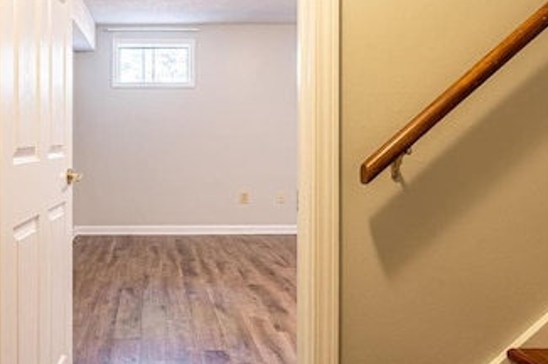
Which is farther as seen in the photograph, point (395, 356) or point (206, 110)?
point (206, 110)

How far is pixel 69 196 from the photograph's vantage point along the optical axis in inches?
81.1

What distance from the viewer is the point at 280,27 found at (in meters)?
6.13

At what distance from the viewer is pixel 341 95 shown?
4.34 ft

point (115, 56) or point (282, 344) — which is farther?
point (115, 56)

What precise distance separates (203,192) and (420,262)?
4.89 metres

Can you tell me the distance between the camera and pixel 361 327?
4.50 feet

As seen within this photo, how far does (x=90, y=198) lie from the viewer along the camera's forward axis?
590 cm

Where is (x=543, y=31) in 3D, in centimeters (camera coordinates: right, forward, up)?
(63, 139, 37)

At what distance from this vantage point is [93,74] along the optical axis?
5819 millimetres

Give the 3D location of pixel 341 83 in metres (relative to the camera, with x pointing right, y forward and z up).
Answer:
(0.15, 1.32, 0.24)

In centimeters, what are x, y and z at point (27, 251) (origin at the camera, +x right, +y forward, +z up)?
(-74, 153, -21)

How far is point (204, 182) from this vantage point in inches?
241

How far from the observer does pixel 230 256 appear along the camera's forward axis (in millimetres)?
5063

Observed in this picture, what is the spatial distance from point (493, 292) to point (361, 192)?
0.41 m

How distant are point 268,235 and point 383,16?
16.4 ft

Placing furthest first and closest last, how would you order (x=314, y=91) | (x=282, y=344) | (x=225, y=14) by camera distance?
1. (x=225, y=14)
2. (x=282, y=344)
3. (x=314, y=91)

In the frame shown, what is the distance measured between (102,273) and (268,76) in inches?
119

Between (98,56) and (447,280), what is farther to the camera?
(98,56)

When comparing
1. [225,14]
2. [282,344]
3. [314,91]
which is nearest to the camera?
[314,91]

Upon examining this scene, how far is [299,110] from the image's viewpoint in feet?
4.47

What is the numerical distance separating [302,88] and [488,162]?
1.60 feet

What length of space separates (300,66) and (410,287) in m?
0.60
